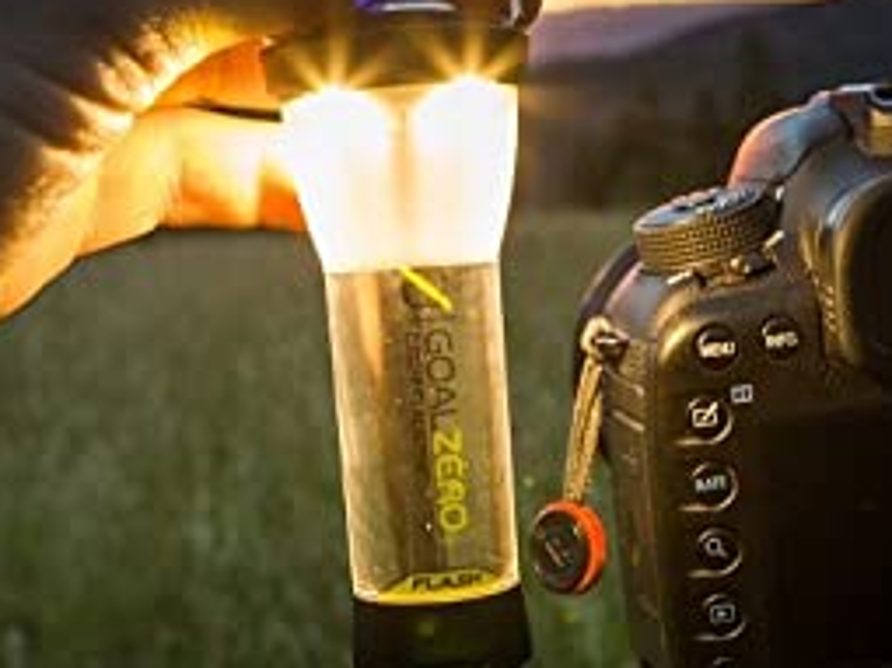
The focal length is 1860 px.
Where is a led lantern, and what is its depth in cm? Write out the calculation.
Position in the image: (414, 316)
Edges: (400, 1), (442, 666)
Size in the image = sqrt((442 - 400)^2 + (666 - 1)^2) = 666 px
True size: about 11.8 cm
Distance from the camera = focal length * true size / size in the image = 1860 * 11.8 / 666 = 33.0 cm
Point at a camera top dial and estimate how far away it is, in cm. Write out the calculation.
Position in the image: (708, 229)
Edges: (638, 250), (774, 211)
Size in the image = sqrt((774 - 638)^2 + (250 - 211)^2) = 141 px
True size: about 2.5 cm
Distance from the camera = focal length * true size / size in the image = 1860 * 2.5 / 141 = 33.0 cm
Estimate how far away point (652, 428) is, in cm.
32.2
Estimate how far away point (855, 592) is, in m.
0.323
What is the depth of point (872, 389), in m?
0.319
